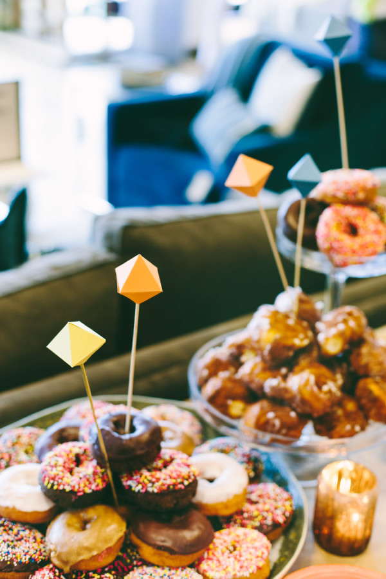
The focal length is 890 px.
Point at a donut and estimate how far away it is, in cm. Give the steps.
Position in the image: (171, 536)
Edge pixels: (130, 537), (213, 536)
Size in the image = √((213 − 130)² + (537 − 536)²) = 83 px
Real size ≈ 8.4 cm
Distance = focal length × real size ÷ size in the image = 890 × 8.4 ÷ 83 = 90.1 cm
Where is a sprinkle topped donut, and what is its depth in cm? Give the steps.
Position in the image: (264, 510)
Edge pixels: (224, 525), (293, 499)
Size in the image = √((293 − 224)² + (525 − 499)²) = 74 px
Real size ≈ 8.2 cm
Distance = focal length × real size ÷ size in the image = 890 × 8.2 ÷ 74 = 98.6 cm
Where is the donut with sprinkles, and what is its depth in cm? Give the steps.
Position in the image: (162, 482)
Edge pixels: (124, 495), (197, 471)
Size in the image = √((197 − 124)² + (495 − 471)²) = 77 px
Real size ≈ 7.8 cm
Distance = focal length × real size ÷ size in the image = 890 × 7.8 ÷ 77 = 90.2 cm
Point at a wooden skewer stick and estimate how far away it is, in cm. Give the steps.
Position in the image: (100, 436)
Edge pixels: (81, 364), (117, 507)
Size in the image = √((117 − 81)² + (507 − 364)²) = 147 px
Real size ≈ 14.8 cm
Distance = focal length × real size ÷ size in the image = 890 × 14.8 ÷ 147 = 89.6 cm
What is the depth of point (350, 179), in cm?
120.4
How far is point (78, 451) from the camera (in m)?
0.94
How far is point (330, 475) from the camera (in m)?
1.01
